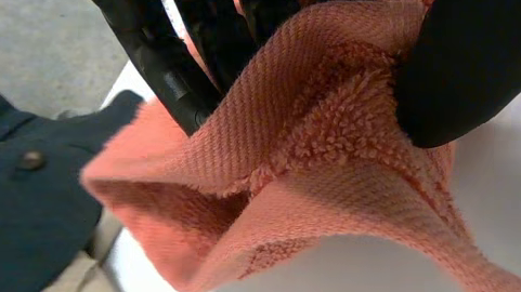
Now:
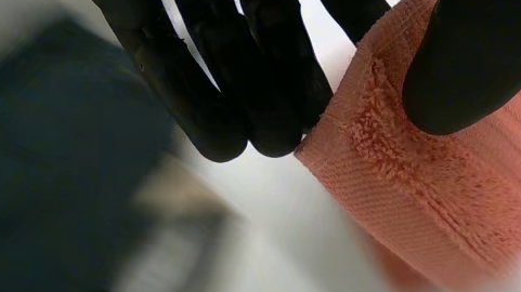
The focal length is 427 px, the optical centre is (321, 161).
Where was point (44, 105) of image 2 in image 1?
out of view
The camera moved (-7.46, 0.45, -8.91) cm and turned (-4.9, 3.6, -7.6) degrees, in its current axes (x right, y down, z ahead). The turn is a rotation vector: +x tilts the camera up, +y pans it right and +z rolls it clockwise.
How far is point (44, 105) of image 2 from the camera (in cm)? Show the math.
Match in image 1: out of view, so can't triangulate
Estimated depth ≈ 35.0 cm
